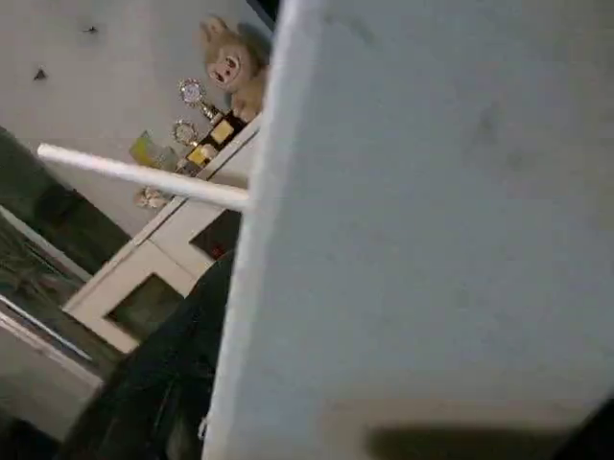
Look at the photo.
camera depth of the spot at pixel <155, 206>: 100.5cm
the spot at pixel <155, 206> / the spot at pixel <150, 212> distance: 7.4cm
the spot at pixel <150, 212> z distance from camera: 106.6cm
